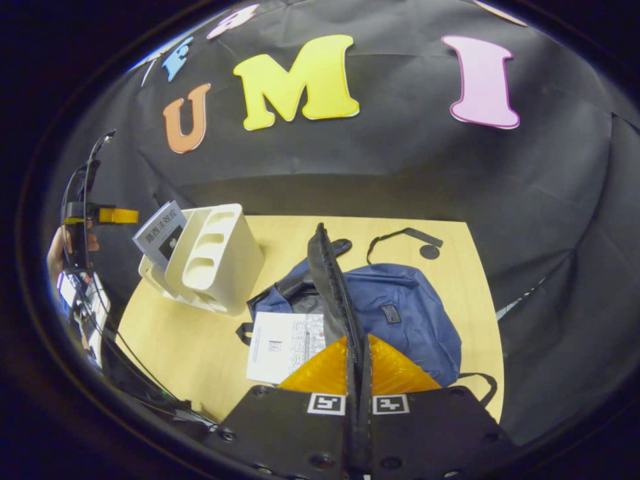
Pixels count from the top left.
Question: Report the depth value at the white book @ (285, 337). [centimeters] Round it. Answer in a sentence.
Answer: The camera is 35cm from the white book @ (285, 337).

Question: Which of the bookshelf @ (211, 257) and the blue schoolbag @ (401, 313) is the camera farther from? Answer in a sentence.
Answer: The bookshelf sits farther back.

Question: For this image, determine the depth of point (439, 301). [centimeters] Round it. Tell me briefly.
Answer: Approximately 35cm.

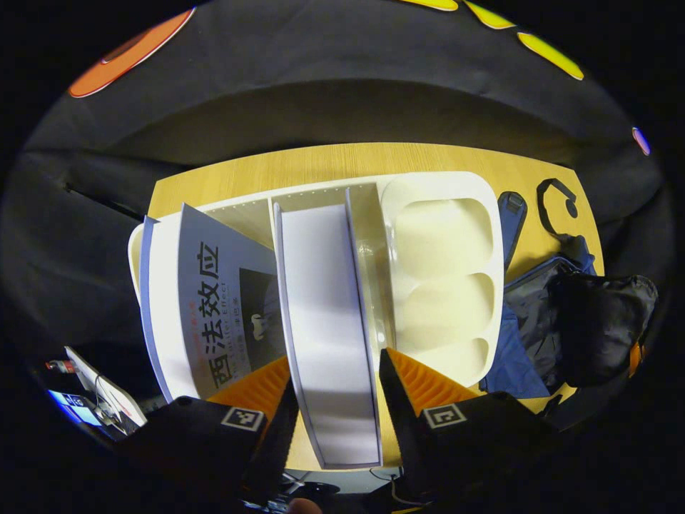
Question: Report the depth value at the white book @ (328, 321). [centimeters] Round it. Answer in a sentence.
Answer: The camera is 9cm from the white book @ (328, 321).

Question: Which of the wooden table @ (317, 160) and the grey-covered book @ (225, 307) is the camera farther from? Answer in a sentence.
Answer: The wooden table sits farther back.

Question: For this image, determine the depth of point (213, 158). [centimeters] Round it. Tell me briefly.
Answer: Approximately 35cm.

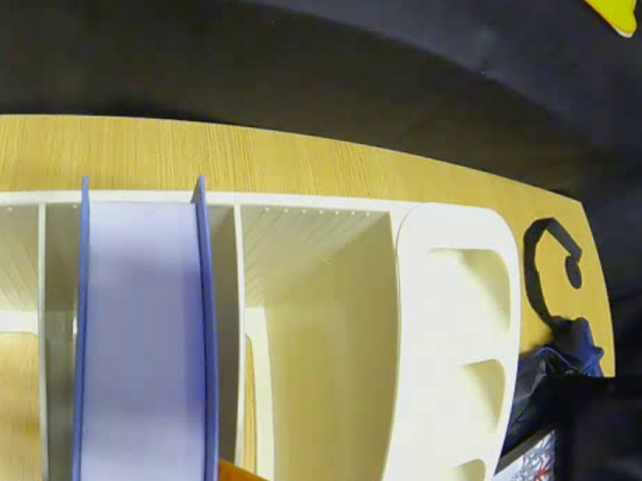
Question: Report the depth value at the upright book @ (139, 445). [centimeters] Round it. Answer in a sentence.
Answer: The camera is 10cm from the upright book @ (139, 445).

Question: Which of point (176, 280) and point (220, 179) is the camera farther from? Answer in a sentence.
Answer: Point (220, 179) sits farther back.

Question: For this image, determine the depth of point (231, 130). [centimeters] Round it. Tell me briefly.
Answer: Approximately 43cm.

